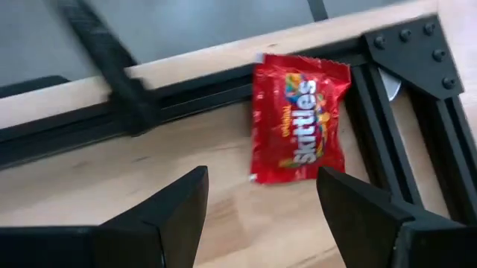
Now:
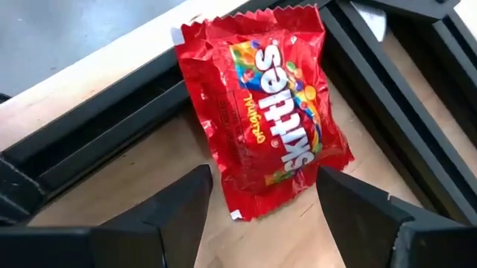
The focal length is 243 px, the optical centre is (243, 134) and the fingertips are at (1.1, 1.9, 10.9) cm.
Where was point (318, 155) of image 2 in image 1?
[319, 159]
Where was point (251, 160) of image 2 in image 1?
[275, 145]
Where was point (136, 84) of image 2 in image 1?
[226, 77]
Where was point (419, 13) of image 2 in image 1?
[426, 91]
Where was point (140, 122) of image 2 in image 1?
[217, 100]
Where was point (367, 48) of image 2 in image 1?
[379, 102]
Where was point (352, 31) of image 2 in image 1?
[372, 88]
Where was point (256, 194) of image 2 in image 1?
[270, 169]
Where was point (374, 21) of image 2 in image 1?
[391, 86]
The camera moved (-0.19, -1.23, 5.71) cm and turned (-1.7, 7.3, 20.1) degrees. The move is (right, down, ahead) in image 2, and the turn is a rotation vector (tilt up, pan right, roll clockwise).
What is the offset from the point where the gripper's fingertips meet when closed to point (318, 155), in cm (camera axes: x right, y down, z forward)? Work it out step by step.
Same point in image 1: (319, 159)
Lens distortion: small
Without the rotation = (319, 159) rotated by (1.7, -7.3, -20.1) degrees = (289, 130)
Disparity in x = 289 - 318 = -29 px
Pixels from centre = 289 - 243 = 46 px
Depth = (focal length × move right - pixels from centre × move ahead) / disparity = (243 × (-0.19) - 46 × 5.71) / (-29) = (-46.17 - 262.66) / (-29) = -308.83 / (-29) = 10.6 cm
Right of the camera = (x - centre x) × depth / focal length = (318 - 243) × 10.6 / 243 = 3.3 cm
Down from the camera = (y - centre y) × depth / focal length = (155 - 134) × 10.6 / 243 = 0.9 cm
Offset = (right, down, depth) - fingertips = (3.3, 0.9, 10.6) - (1.1, 1.9, 10.9) = (2.2, -1.0, -0.3) cm
Between the fingers? maybe
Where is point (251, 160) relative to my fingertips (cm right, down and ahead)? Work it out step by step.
Same point in image 1: (275, 145)
Lens distortion: small
Without the rotation = (275, 145) rotated by (1.7, -7.3, -20.1) degrees = (245, 132)
Disparity in y = 132 - 160 = -28 px
Pixels from centre = 132 - 134 = -2 px
Depth = (focal length × move down - pixels from centre × move ahead) / disparity = (243 × (-1.23) - (-2) × 5.71) / (-28) = (-298.89 - (-11.42)) / (-28) = -287.47 / (-28) = 10.3 cm
Right of the camera = (x - centre x) × depth / focal length = (251 - 243) × 10.3 / 243 = 0.3 cm
Down from the camera = (y - centre y) × depth / focal length = (160 - 134) × 10.3 / 243 = 1.1 cm
Offset = (right, down, depth) - fingertips = (0.3, 1.1, 10.3) - (1.1, 1.9, 10.9) = (-0.8, -0.8, -0.6) cm
Between the fingers? yes
